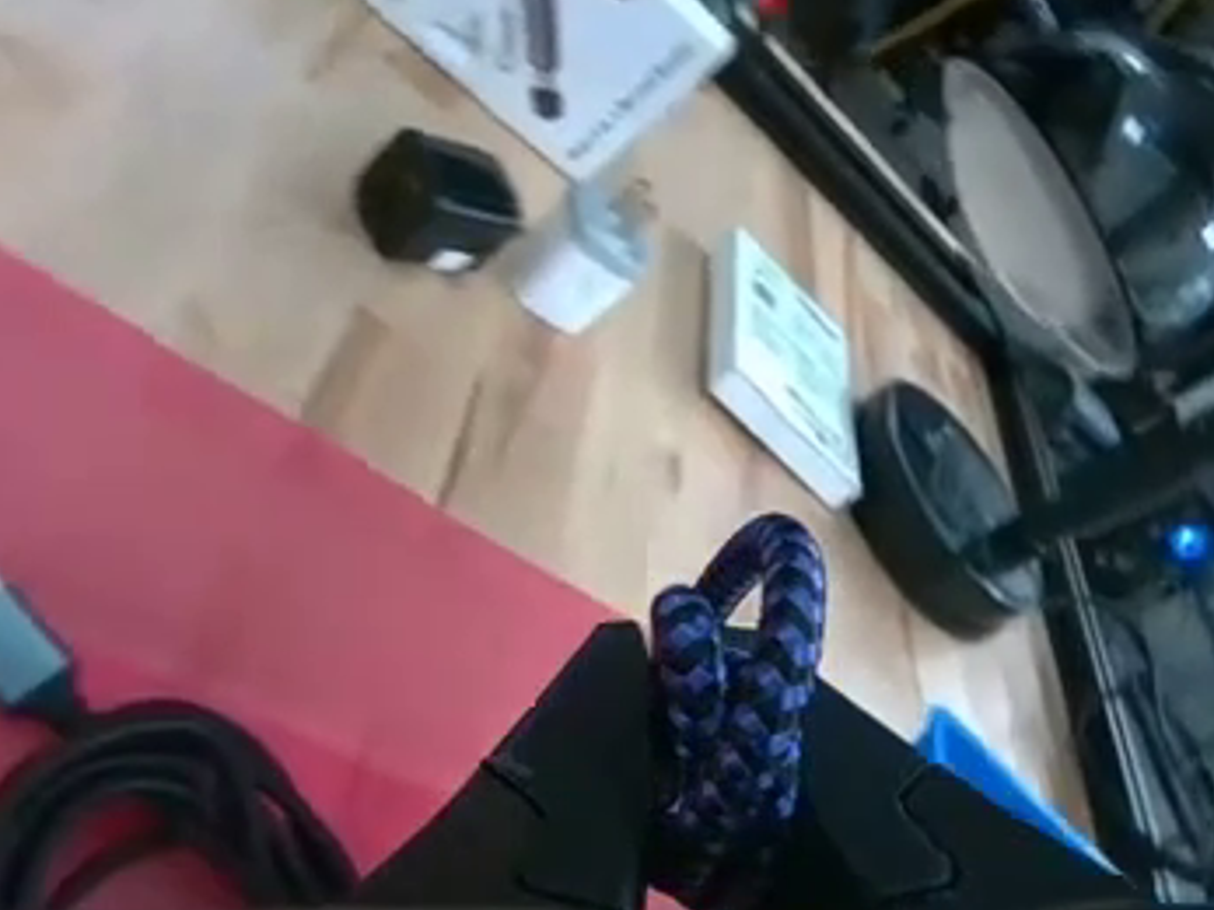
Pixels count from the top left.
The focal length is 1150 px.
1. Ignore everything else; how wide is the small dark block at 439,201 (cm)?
Approx. 5.1 centimeters.
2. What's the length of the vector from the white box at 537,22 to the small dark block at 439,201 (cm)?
Approx. 12.8 centimeters.
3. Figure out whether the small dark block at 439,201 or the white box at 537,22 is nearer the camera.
The small dark block.
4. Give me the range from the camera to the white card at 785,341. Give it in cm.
Approx. 49.7 centimeters.
